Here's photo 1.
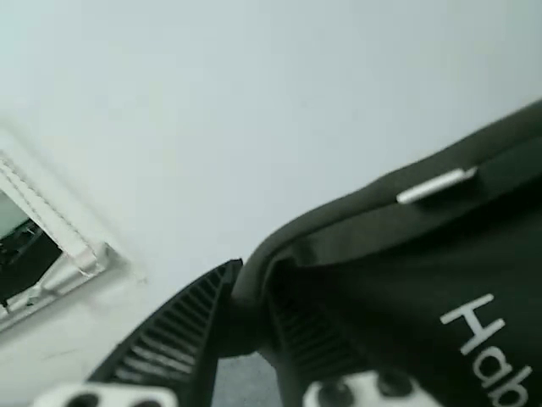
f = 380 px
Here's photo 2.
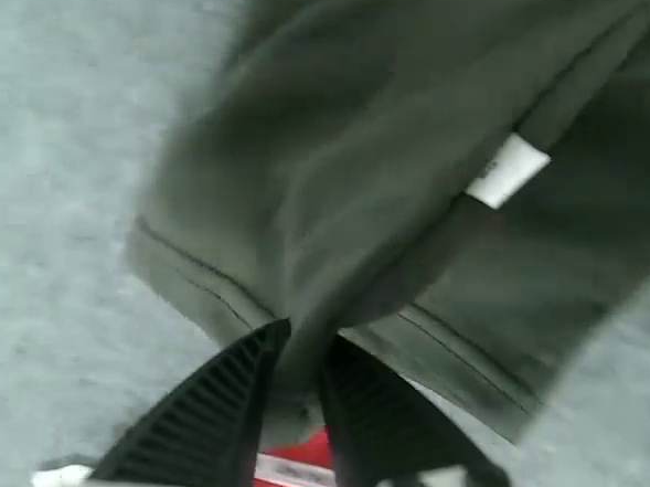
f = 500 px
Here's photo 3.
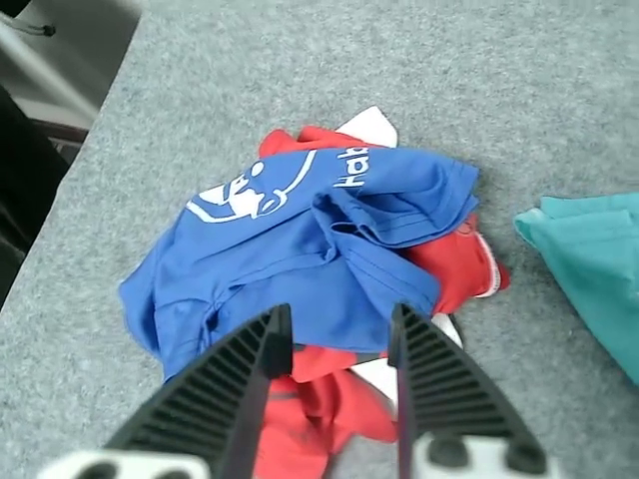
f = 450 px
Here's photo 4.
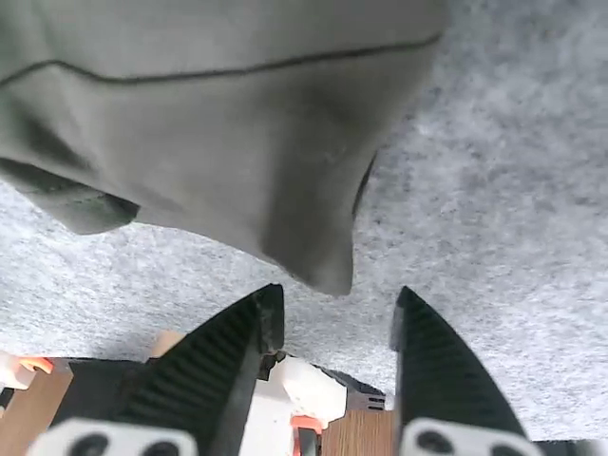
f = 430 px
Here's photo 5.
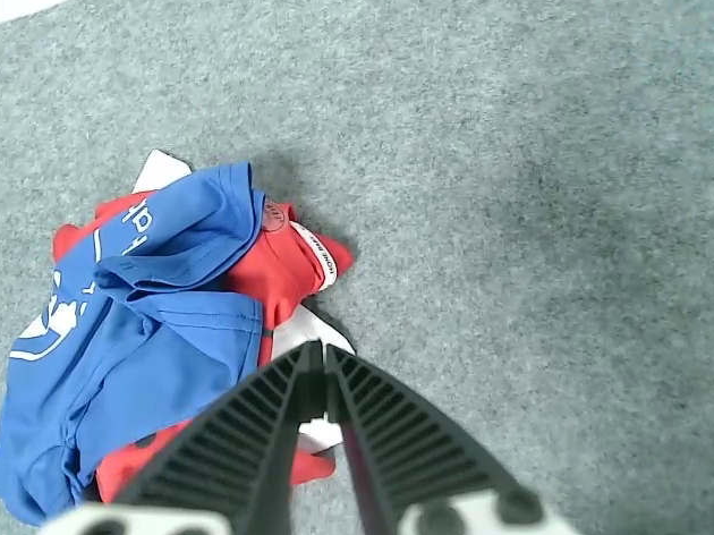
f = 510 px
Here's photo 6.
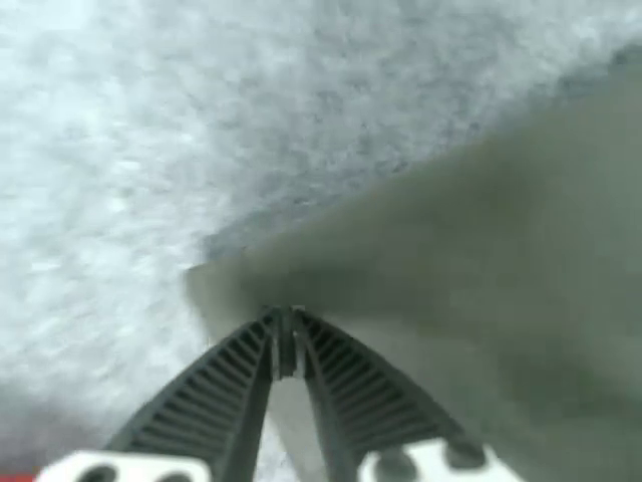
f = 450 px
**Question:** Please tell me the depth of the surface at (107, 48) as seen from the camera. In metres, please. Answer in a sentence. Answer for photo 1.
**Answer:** From the look of it, the surface at (107, 48) is 0.449 m from the camera.

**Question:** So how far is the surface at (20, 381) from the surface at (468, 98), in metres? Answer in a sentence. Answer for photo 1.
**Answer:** A straight line from the surface at (20, 381) to the surface at (468, 98) would be 0.832 m long.

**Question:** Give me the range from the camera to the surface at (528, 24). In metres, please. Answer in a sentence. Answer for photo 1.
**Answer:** The camera is separated from the surface at (528, 24) by 0.475 m.

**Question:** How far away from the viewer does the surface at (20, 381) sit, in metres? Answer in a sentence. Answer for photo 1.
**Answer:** Relative to the camera, the surface at (20, 381) sits at a depth of 0.647 m.

